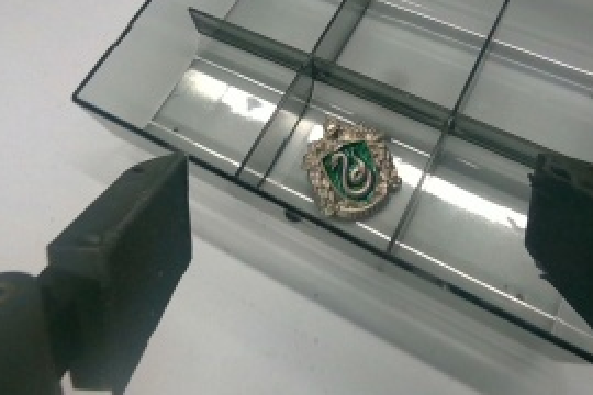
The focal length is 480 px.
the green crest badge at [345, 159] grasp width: 31 mm
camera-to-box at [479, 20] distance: 210 mm
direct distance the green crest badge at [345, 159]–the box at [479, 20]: 89 mm
